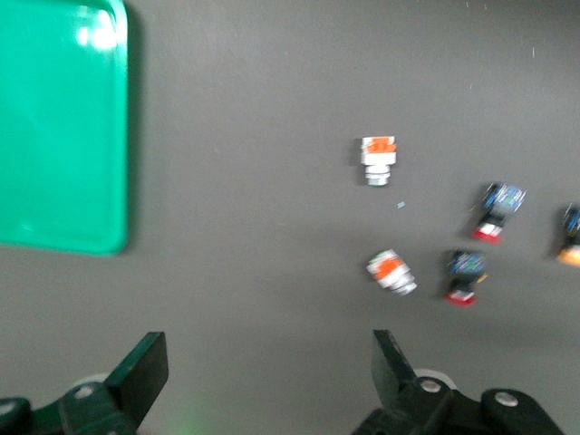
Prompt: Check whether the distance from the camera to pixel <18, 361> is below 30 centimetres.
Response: no

